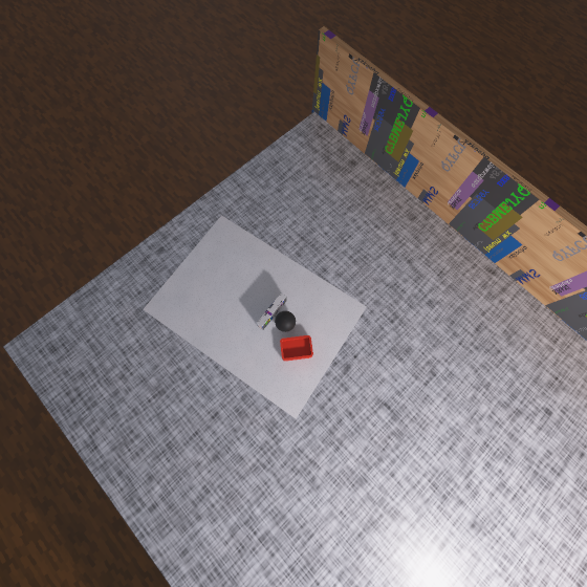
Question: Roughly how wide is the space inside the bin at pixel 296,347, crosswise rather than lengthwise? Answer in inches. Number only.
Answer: 1.9

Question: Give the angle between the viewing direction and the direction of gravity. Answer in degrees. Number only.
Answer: 17

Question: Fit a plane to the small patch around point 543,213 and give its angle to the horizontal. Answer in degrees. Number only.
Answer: 90

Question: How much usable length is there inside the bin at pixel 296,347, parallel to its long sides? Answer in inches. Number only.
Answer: 2.9

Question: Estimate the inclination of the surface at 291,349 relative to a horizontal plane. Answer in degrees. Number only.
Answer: 0

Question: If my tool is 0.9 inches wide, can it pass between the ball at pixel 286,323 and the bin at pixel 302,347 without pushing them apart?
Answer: nope

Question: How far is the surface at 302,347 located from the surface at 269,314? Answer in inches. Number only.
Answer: 4.9

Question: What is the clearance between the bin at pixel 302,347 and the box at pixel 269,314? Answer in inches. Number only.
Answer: 2.2

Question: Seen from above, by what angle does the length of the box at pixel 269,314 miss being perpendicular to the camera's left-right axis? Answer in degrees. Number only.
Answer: 35

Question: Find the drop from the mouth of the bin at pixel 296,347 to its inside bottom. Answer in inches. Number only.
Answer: 0.7

